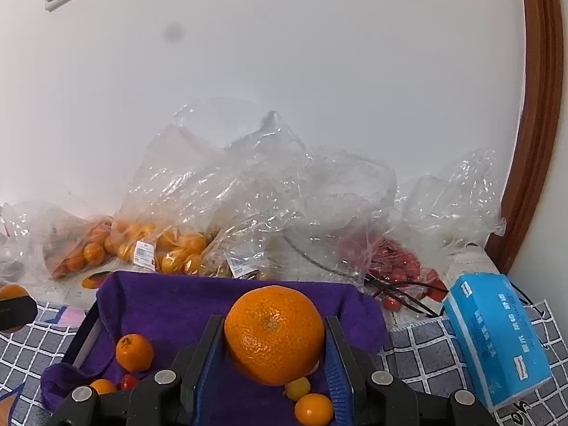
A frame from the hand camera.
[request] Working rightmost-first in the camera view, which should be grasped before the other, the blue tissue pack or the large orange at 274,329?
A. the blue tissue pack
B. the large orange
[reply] A
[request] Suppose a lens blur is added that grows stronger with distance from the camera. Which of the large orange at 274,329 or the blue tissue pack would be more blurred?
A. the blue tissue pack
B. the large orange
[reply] A
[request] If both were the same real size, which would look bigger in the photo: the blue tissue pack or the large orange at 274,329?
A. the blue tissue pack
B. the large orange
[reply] B
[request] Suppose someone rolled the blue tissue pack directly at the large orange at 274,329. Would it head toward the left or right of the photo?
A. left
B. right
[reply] A
